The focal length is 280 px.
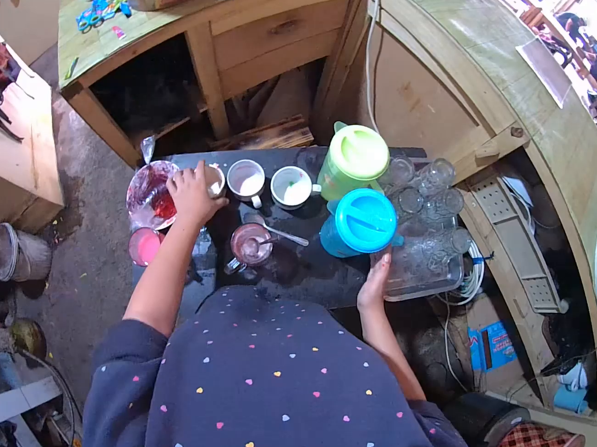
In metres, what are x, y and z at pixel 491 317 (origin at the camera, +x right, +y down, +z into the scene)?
(0.930, 0.473, 1.081)

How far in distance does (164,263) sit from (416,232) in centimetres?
57.9

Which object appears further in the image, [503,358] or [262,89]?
[503,358]

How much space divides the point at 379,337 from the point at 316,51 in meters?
0.83

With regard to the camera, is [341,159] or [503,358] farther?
[503,358]

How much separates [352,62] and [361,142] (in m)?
0.50

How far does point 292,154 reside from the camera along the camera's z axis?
0.69 metres

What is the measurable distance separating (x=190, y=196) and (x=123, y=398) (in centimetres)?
38.4

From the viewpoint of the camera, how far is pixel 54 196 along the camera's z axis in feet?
3.72

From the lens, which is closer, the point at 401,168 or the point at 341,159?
the point at 341,159

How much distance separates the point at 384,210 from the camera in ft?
1.53

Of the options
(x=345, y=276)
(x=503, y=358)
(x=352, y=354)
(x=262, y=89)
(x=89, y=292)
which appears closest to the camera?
(x=352, y=354)

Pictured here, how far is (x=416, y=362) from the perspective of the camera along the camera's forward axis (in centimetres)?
137.6

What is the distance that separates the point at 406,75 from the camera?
67.5 cm

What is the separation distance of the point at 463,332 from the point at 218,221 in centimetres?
121.3

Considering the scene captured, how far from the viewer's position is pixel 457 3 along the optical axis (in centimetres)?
50.2

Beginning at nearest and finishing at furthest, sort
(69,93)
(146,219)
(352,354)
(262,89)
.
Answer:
(352,354), (69,93), (146,219), (262,89)

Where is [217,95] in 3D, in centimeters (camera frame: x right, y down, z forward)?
(-22.4, -34.6, 69.2)

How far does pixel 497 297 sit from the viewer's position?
1092mm

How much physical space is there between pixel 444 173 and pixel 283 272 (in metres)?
0.44

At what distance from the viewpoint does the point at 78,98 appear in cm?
39.7

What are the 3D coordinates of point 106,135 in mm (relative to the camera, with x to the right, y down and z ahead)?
(-467, -205, 541)

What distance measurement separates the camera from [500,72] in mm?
450
